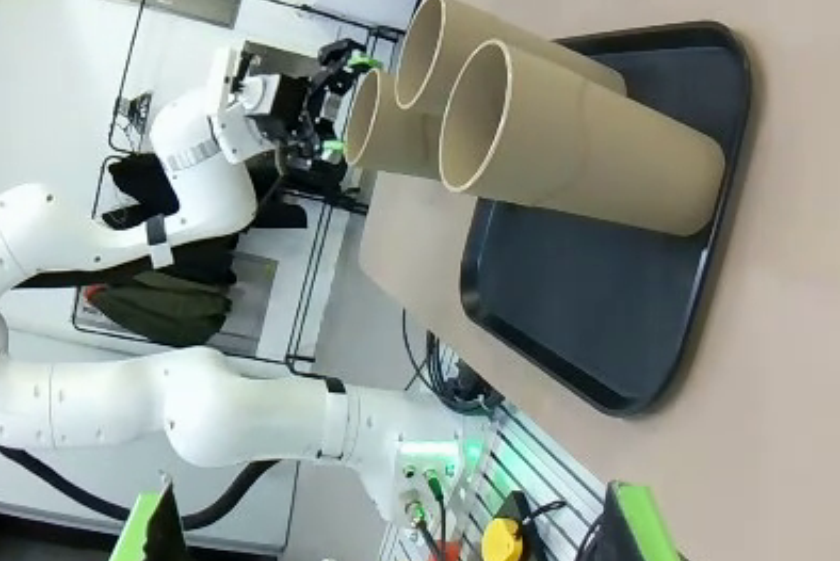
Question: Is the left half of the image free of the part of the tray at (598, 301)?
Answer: yes

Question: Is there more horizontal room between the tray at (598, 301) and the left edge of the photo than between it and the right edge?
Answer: yes

